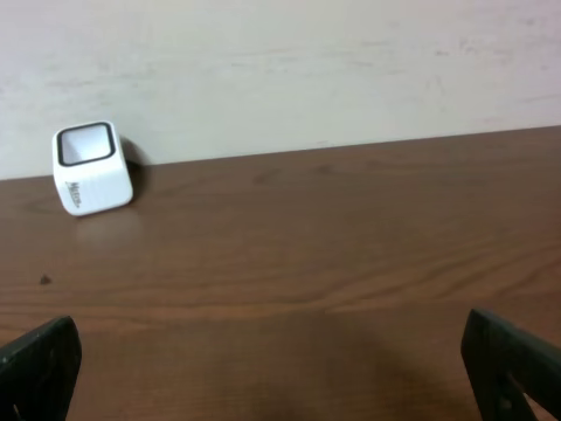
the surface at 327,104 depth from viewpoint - 57.0 centimeters.
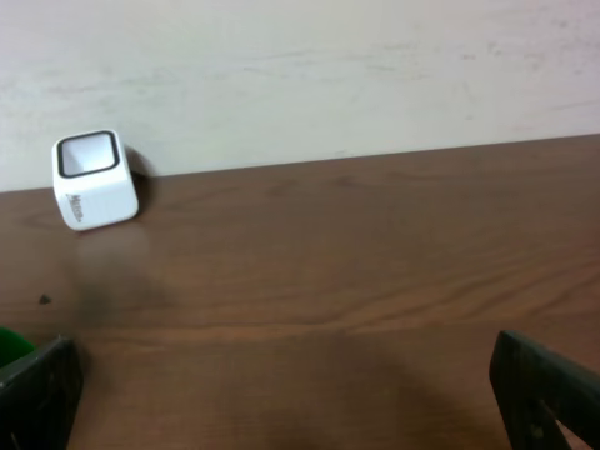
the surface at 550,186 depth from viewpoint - 48.8 centimeters.
